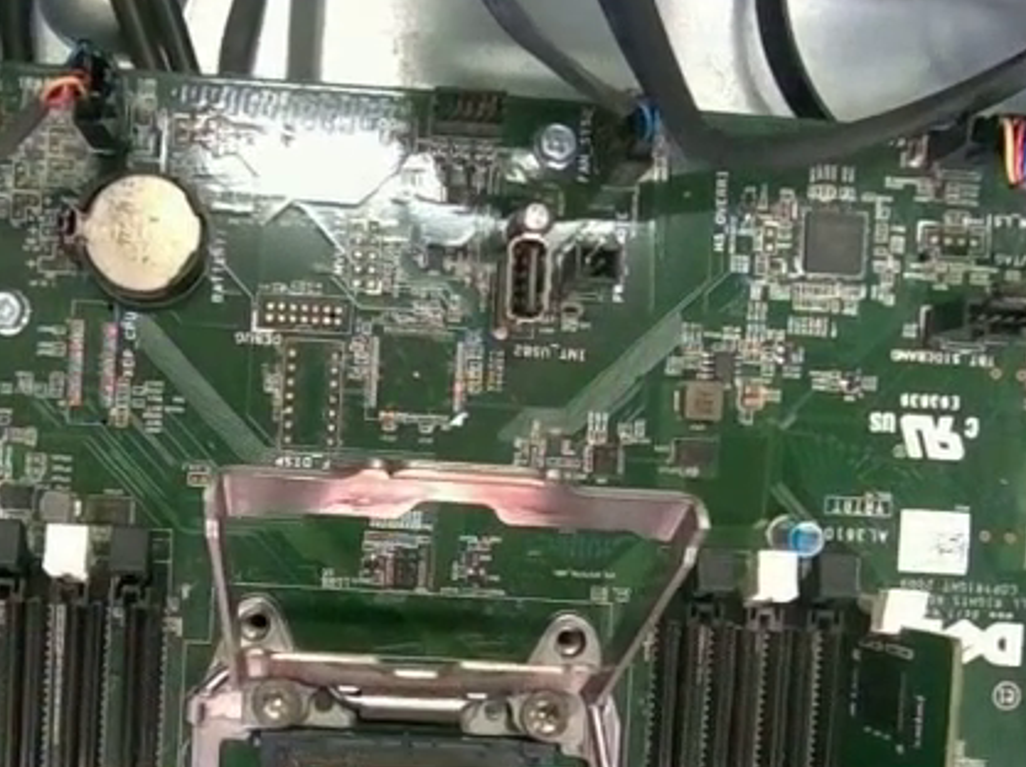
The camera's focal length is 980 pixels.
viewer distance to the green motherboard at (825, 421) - 17.7 cm
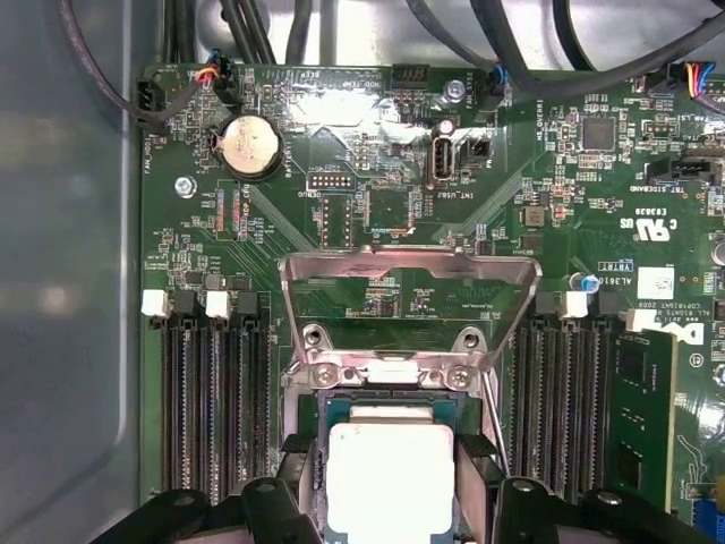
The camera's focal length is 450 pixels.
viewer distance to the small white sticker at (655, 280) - 16.1 cm
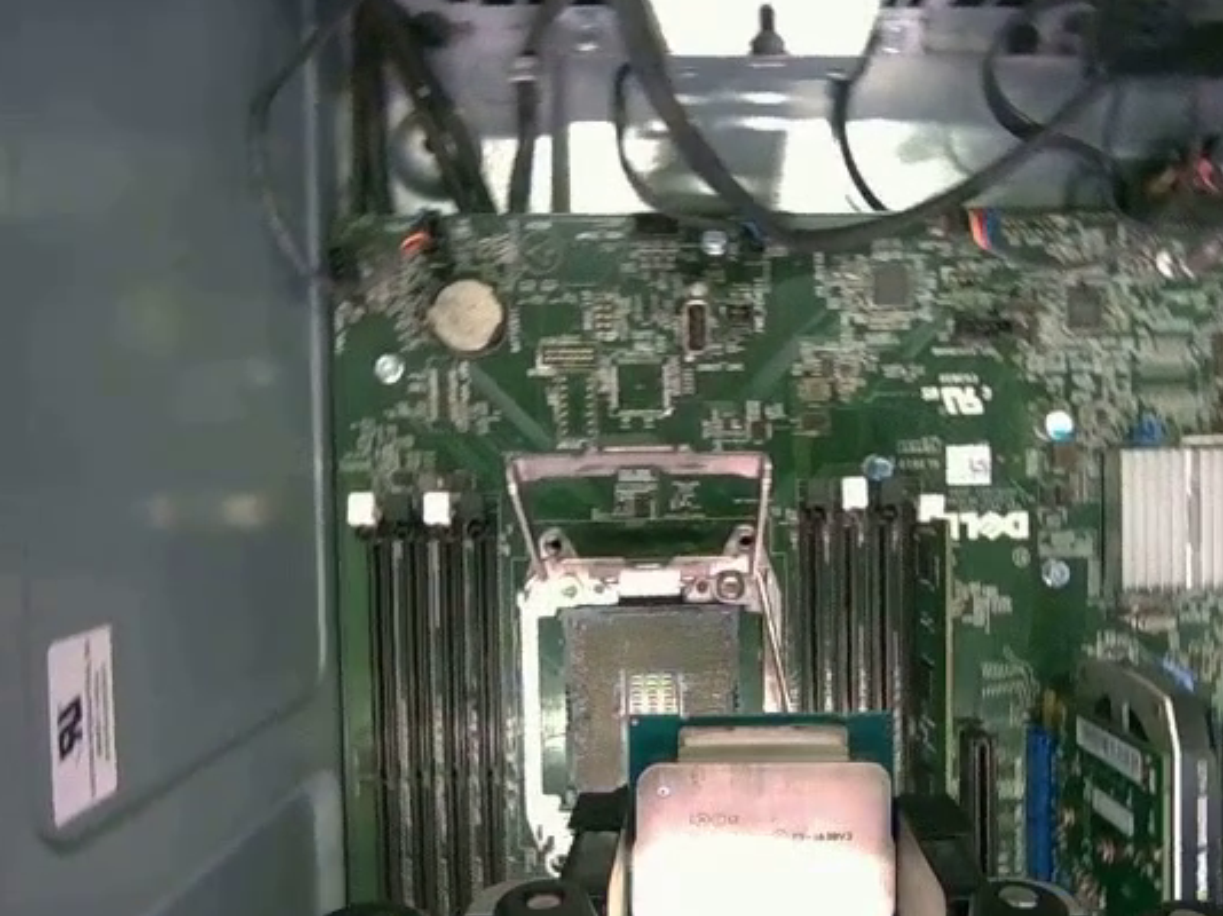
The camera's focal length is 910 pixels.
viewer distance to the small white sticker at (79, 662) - 15.4 cm
